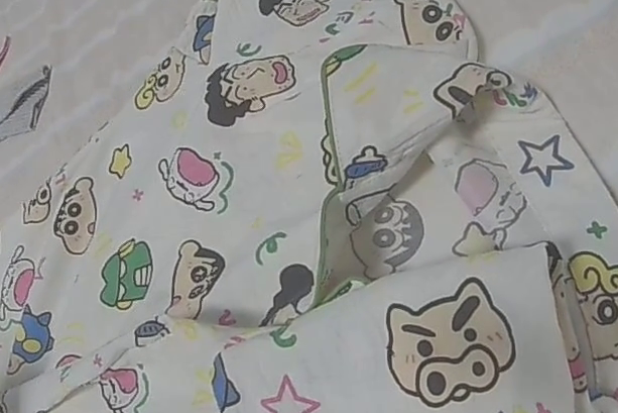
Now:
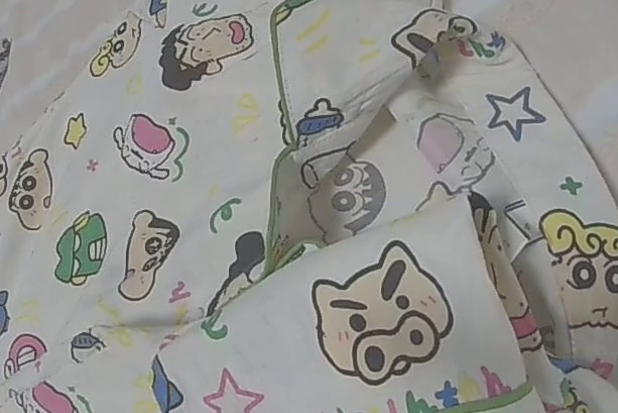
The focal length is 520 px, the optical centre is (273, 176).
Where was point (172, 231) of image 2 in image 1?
[218, 261]
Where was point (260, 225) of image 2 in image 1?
[307, 260]
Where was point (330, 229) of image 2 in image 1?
[371, 264]
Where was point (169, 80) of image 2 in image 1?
[214, 116]
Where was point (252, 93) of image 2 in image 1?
[295, 131]
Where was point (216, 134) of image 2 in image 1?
[260, 170]
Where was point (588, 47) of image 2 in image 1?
[613, 98]
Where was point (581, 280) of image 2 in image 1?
[605, 316]
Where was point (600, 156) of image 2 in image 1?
out of view
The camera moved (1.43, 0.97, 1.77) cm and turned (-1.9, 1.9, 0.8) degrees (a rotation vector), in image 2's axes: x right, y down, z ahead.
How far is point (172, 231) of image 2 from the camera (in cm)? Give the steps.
Match in image 1: (218, 261)
Lens distortion: small
With the camera's turn undone = (218, 261) rotated by (1.9, -1.9, -0.8) degrees = (202, 245)
Shift in x = 202 - 172 = 30 px
Pixels from centre = 202 - 273 = -71 px
Depth = (focal length × move right - pixels from centre × move ahead) / shift = (520 × 1.43 - (-71) × 1.77) / 30 = (743.6 - (-125.67)) / 30 = 869.27 / 30 = 29.0 cm
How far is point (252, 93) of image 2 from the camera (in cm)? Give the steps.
Match in image 1: (295, 131)
Lens distortion: small
With the camera's turn undone = (295, 131) rotated by (1.9, -1.9, -0.8) degrees = (277, 113)
Shift in x = 277 - 252 = 25 px
Pixels from centre = 277 - 273 = 4 px
Depth = (focal length × move right - pixels from centre × move ahead) / shift = (520 × 1.43 - 4 × 1.77) / 25 = (743.6 - 7.08) / 25 = 736.52 / 25 = 29.5 cm
